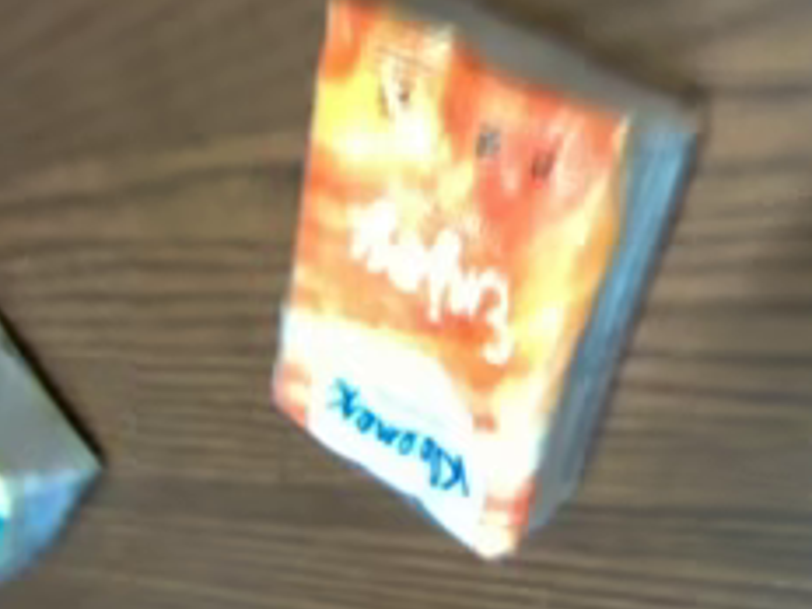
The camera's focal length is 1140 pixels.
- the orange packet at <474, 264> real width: 53 mm
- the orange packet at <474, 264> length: 75 mm
